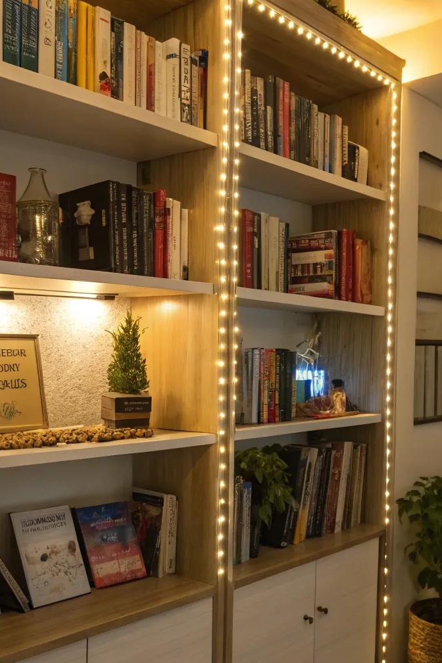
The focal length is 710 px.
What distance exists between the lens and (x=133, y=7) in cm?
202

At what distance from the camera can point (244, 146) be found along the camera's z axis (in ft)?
6.62

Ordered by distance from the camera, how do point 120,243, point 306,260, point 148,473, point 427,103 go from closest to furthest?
1. point 120,243
2. point 148,473
3. point 306,260
4. point 427,103

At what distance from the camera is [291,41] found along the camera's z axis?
7.44ft

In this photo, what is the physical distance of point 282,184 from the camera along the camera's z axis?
2443 mm

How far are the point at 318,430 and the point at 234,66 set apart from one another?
1.42 m

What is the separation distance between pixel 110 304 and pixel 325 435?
45.4 inches

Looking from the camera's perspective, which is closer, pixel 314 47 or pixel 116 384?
pixel 116 384

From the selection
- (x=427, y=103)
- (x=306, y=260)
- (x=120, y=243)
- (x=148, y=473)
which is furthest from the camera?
(x=427, y=103)

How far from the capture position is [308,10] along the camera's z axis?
223cm

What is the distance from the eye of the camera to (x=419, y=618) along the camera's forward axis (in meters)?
2.70

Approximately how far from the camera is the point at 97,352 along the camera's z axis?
2006mm

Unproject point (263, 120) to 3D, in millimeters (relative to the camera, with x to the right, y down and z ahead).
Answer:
(129, -645, 2183)

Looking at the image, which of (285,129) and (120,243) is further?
(285,129)

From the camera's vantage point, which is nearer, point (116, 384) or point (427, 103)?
point (116, 384)

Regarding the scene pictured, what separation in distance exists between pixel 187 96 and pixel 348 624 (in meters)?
1.82

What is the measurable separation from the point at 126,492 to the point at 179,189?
906mm

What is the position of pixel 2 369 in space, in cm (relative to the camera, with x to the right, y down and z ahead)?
(-53, 9, 168)

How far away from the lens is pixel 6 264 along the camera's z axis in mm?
1427

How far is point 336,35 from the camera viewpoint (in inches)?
92.9

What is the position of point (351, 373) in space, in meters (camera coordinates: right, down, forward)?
(0.50, 0.16, 2.75)

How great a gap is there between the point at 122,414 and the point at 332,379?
1.19 meters

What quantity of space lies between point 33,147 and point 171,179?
40cm
